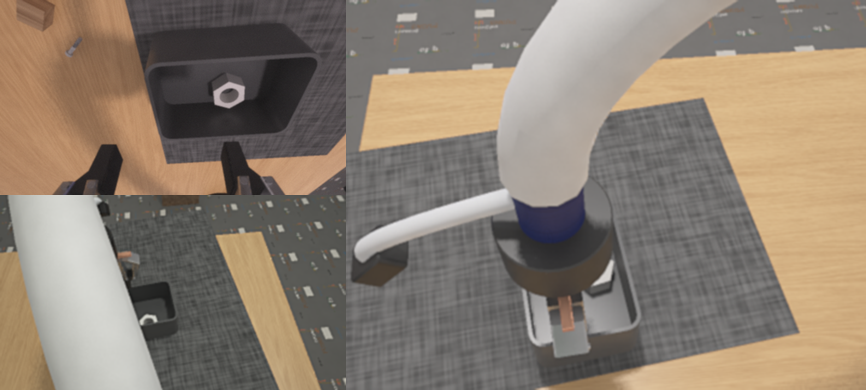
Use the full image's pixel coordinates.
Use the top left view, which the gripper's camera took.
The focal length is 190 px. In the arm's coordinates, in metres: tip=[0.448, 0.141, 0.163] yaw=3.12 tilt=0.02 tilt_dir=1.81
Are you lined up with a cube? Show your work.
Cube: at (35, 13)
Where the gripper would land: (174, 64)
Gap right in the image ≈ -0.121 m
Gap up in the image ≈ 0.062 m
Image right, in the arm's axes = (cos(yaw), sin(yaw)) = (cos(3.12), sin(3.12)) = (-1.000, 0.022)
Image up, in the arm's axes = (-sin(yaw), cos(yaw)) = (-0.022, -1.000)
Move = gap right × image right + gap up × image up = -0.121 × (-1.000, 0.022) + 0.062 × (-0.022, -1.000) = (0.120, -0.065) m
New position = tip + move = (0.448, 0.141) + (0.120, -0.065) = (0.568, 0.076) m
Length of the move = √(0.120² + (-0.065)²) = 0.136 m
Lined up (within 0.02 m)? 0.136 ≥ 0.02, so no
